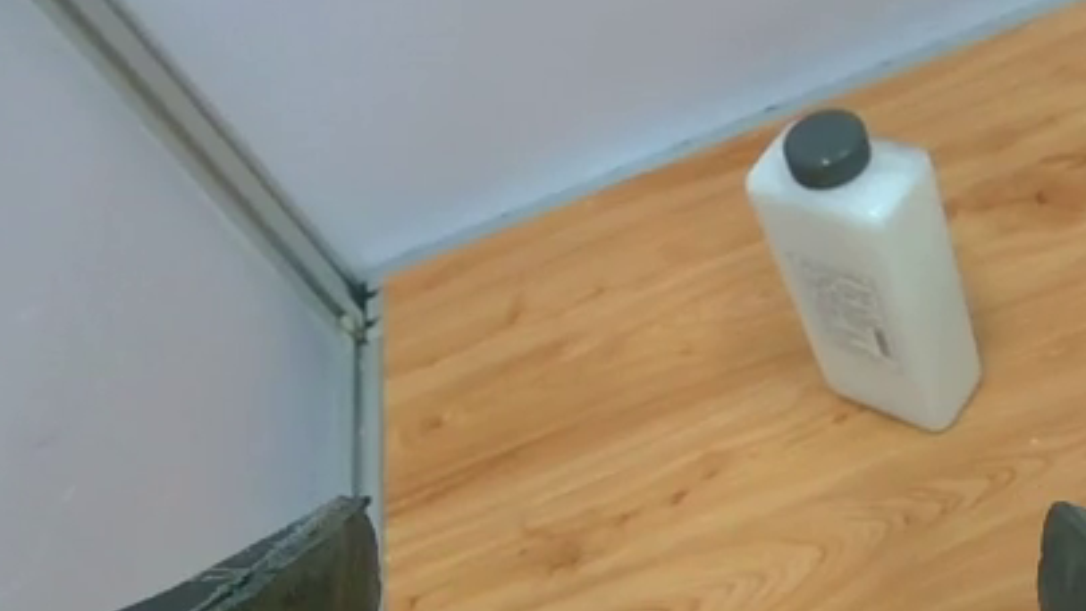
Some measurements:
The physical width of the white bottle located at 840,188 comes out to 80 mm.
